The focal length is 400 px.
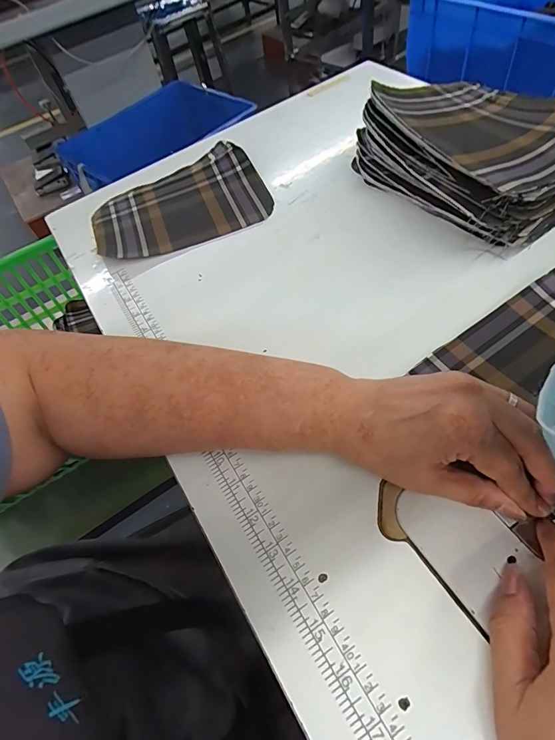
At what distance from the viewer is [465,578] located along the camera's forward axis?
0.23m

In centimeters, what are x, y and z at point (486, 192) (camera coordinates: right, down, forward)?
(16.8, -14.3, 32.1)

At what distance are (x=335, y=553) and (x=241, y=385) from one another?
4.76 inches

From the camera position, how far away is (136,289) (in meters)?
0.41

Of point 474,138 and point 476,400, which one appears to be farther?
point 474,138

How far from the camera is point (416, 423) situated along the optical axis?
0.740 ft

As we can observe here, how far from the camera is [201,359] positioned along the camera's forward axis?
0.26 meters

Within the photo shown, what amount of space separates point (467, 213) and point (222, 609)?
42.2 cm

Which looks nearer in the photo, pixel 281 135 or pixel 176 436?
pixel 176 436

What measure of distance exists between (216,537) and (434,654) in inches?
5.59

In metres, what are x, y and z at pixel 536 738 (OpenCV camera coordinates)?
(0.108, 0.154, 0.166)

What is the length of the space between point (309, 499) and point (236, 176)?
0.40 meters

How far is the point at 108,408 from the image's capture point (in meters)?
0.25

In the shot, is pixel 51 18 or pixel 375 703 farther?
pixel 51 18

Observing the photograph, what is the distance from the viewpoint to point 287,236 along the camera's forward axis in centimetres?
41.9

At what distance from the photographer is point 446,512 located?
0.26 m

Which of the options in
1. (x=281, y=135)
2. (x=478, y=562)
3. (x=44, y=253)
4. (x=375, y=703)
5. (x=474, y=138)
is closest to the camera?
(x=375, y=703)

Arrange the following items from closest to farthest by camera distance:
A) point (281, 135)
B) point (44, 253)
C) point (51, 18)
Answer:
point (281, 135) → point (44, 253) → point (51, 18)

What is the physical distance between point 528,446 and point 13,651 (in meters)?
0.29

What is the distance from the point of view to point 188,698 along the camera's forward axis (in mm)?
282

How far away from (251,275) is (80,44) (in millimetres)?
1502

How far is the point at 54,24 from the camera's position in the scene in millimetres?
1173

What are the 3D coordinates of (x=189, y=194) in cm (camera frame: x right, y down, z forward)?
(-10.8, -21.4, 48.6)
